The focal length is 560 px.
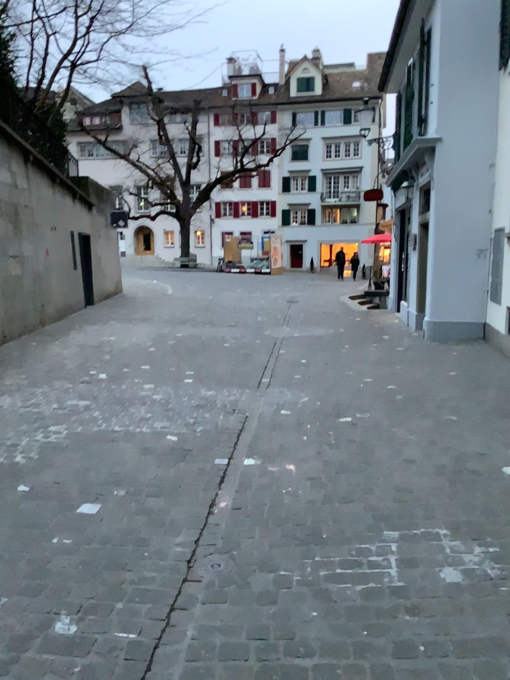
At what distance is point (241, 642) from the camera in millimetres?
1935

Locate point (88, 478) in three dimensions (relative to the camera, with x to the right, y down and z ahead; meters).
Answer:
(-1.01, 0.88, 3.36)

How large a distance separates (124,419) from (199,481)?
4.41 feet

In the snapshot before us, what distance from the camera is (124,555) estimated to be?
2.51m

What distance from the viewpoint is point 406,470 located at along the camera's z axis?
10.9ft

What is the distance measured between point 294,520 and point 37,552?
4.02 feet

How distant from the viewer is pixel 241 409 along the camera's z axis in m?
4.80

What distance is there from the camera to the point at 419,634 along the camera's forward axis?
192 cm

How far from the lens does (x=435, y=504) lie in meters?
2.86

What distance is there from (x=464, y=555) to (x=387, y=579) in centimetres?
38

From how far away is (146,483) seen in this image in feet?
10.8

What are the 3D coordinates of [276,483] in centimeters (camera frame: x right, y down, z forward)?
(13, 89, 329)

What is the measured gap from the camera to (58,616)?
2.08m

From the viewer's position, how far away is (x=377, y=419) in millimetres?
4336

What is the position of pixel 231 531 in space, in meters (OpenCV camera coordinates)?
(-0.11, 0.98, 2.74)

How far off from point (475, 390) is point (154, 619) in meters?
3.66

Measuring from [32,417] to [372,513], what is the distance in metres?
2.98
